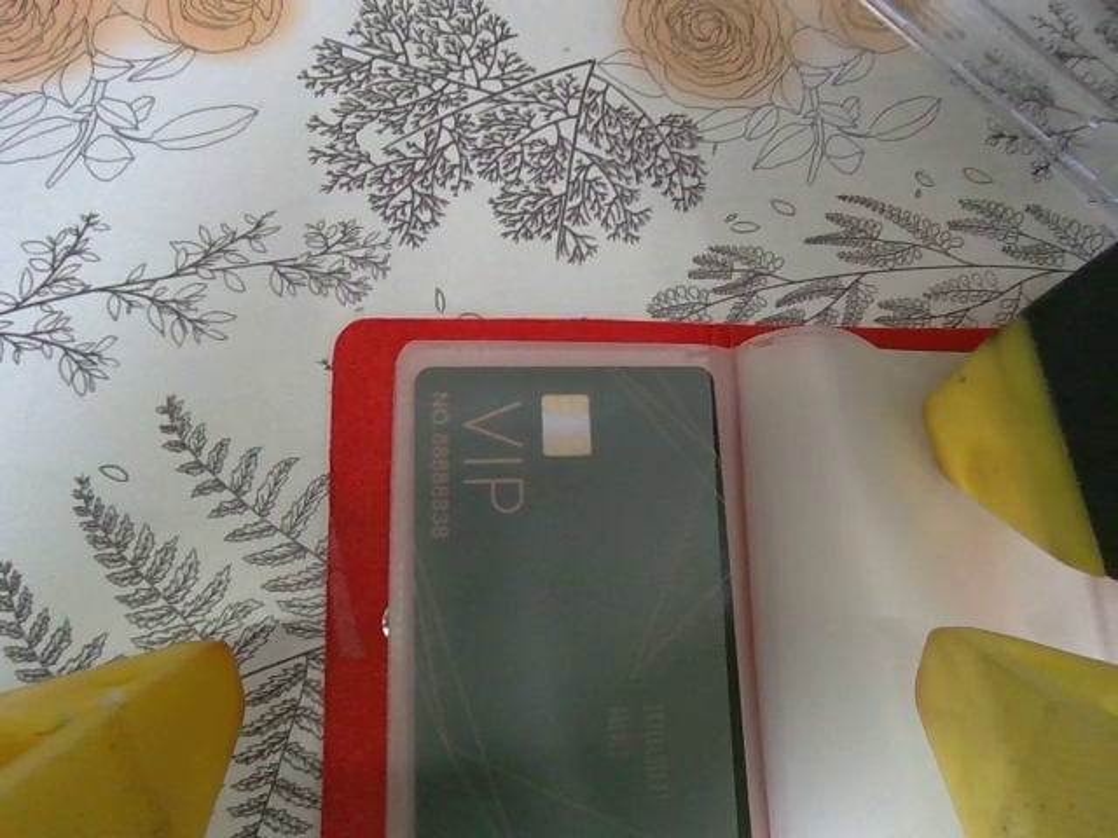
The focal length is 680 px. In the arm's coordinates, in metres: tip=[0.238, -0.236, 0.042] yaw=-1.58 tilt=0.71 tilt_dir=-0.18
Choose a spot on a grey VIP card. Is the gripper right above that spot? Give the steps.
Grey VIP card: at (580, 707)
Where the gripper would land: (560, 656)
Gap right in the picture ≈ 0.003 m
Gap up in the picture ≈ -0.008 m
Picture right, in the arm's axes = (cos(yaw), sin(yaw)) = (cos(-1.58), sin(-1.58)) = (-0.009, -1.000)
Picture up, in the arm's axes = (-sin(yaw), cos(yaw)) = (1.000, -0.009)
Move = gap right · picture right + gap up · picture up = 0.003 · (-0.009, -1.000) + (-0.008) · (1.000, -0.009) = (-0.008, -0.003) m
Goal = tip + move = (0.238, -0.236) + (-0.008, -0.003) = (0.230, -0.239) m
Length of the move = √((-0.008)² + (-0.003)²) = 0.009 m
Lined up (within 0.02 m)? 0.009 < 0.02, so yes
